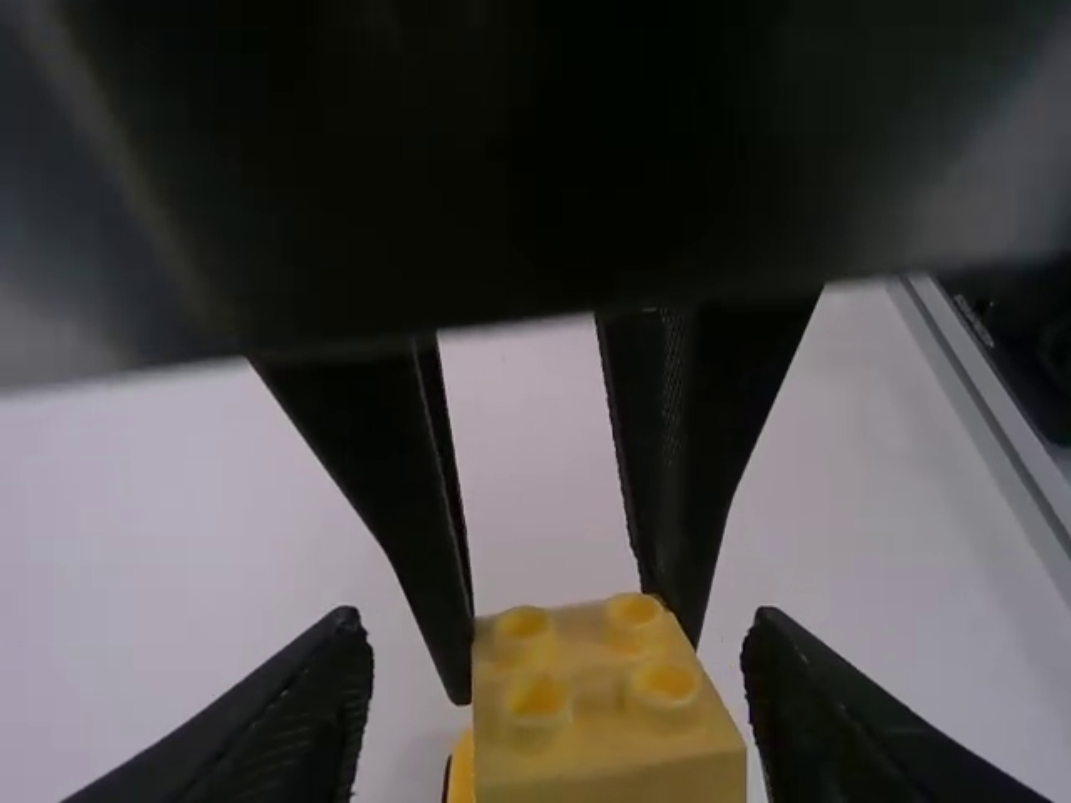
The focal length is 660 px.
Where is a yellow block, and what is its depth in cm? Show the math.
Location: (596, 703)
Endpoints: (474, 698), (718, 698)
Size in the image = 718 - 474 = 244 px
True size ≈ 3.0 cm
Depth = focal length · true size / size in the image = 660 · 3.0 / 244 = 8.1 cm
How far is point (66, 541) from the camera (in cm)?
34.0
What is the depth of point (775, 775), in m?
0.082
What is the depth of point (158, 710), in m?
0.278
